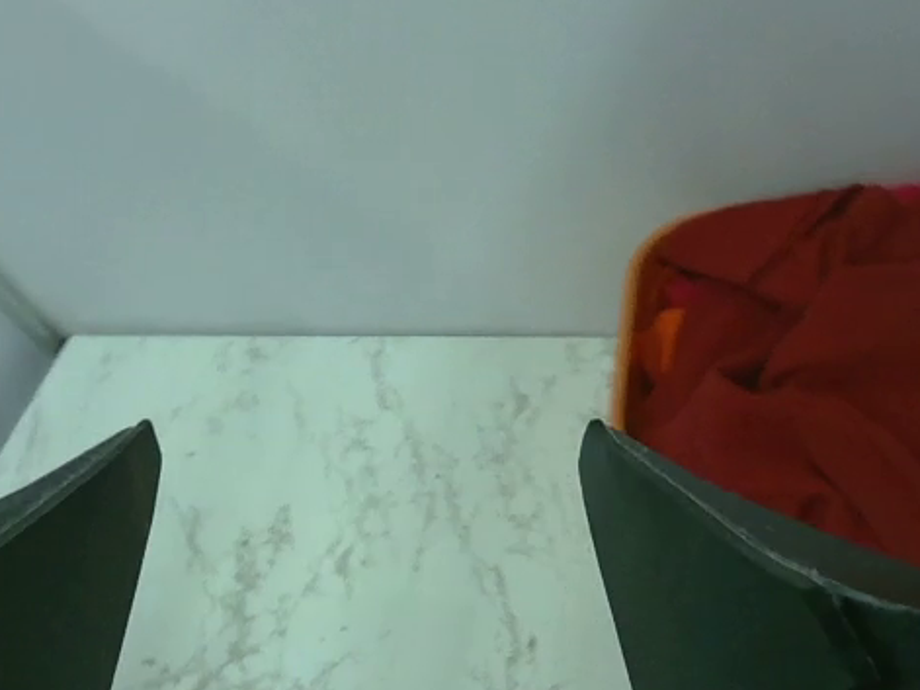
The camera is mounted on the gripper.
- How far would my fingertips travel in a straight line to get to the red cloth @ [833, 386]?
(A) 17.4 inches (B) 7.0 inches (C) 11.0 inches (D) 4.4 inches
- A
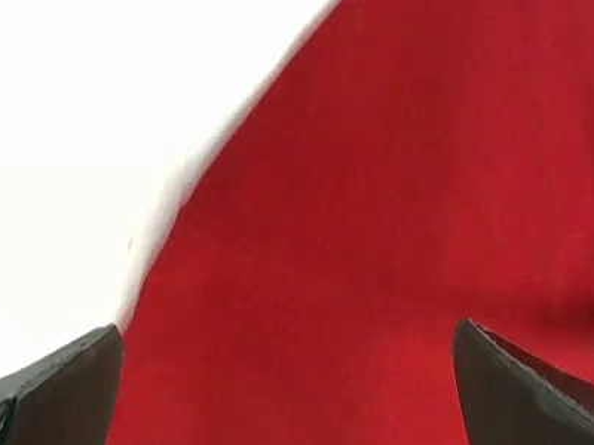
- How far would my fingertips travel in a straight line to get to the red cloth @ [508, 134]?
(A) 5.0 inches (B) 2.3 inches
- A
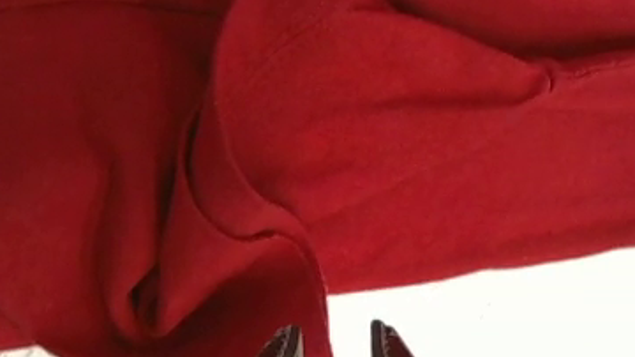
- How far would my fingertips travel in a straight line to get to the red cloth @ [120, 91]?
(A) 16.8 inches (B) 1.6 inches (C) 7.7 inches (D) 3.5 inches
- D
